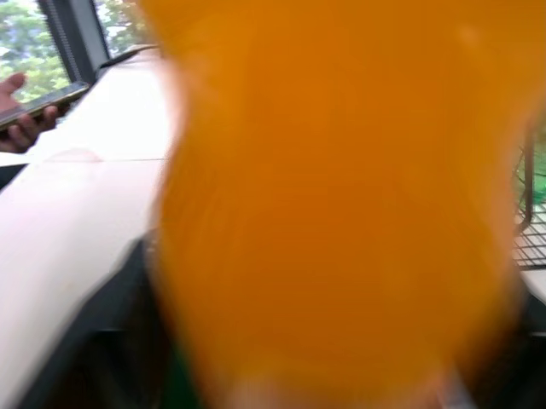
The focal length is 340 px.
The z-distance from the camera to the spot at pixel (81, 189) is 30.4 cm.
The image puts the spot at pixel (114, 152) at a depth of 35.3 cm.
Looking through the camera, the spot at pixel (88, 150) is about 35.9 cm away.
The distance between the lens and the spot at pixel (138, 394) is 6.4 cm.
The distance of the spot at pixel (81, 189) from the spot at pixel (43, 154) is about 10.3 cm.
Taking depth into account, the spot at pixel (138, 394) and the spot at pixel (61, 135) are 41.7 cm apart.
